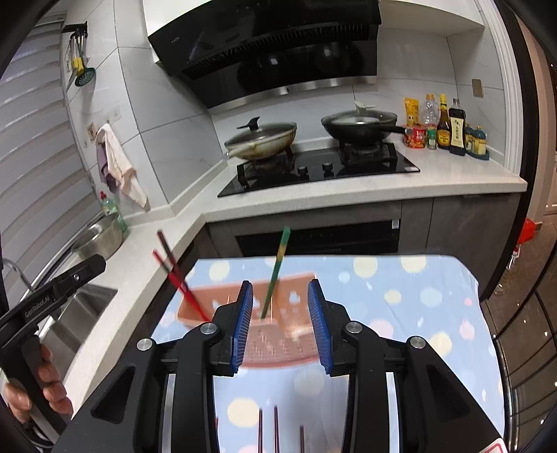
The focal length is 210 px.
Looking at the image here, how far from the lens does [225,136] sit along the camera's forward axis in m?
1.135

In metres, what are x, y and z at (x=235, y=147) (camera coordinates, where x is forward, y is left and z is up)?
(0.784, 0.174, 0.338)

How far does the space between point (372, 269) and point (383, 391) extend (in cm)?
40.1

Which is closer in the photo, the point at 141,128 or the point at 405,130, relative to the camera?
the point at 405,130

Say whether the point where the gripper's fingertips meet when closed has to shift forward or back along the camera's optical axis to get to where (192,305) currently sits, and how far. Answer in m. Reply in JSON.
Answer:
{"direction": "forward", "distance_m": 0.154}

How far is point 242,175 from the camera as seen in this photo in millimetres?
880

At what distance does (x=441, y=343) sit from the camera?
9.65 inches

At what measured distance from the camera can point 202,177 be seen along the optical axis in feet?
3.165

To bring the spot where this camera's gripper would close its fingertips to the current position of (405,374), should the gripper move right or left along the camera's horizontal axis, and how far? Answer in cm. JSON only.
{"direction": "right", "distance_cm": 4.4}

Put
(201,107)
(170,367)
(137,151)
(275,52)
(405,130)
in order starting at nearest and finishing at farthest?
1. (170,367)
2. (405,130)
3. (137,151)
4. (275,52)
5. (201,107)

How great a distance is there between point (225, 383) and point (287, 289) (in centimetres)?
20.2

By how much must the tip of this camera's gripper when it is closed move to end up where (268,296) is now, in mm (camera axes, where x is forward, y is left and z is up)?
(149, 16, -46)

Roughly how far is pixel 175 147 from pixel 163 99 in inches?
9.14

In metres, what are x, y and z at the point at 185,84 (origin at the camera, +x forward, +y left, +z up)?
(0.812, 0.470, 0.747)

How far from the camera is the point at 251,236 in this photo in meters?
0.773

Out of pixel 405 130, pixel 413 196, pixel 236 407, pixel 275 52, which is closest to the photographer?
pixel 236 407

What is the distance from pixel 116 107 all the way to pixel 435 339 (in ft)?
3.643

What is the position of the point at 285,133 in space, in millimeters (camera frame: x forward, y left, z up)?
(771, -22, 389)

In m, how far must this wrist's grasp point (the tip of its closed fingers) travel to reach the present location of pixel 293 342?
0.166

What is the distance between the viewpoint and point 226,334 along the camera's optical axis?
76mm

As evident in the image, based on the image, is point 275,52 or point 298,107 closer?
point 275,52

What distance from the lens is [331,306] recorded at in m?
0.092

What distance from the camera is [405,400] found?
4.6 centimetres

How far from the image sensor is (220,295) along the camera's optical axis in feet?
0.956

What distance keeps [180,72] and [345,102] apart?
81.4cm

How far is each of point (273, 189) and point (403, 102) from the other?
869 mm

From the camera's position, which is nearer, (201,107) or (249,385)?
(249,385)
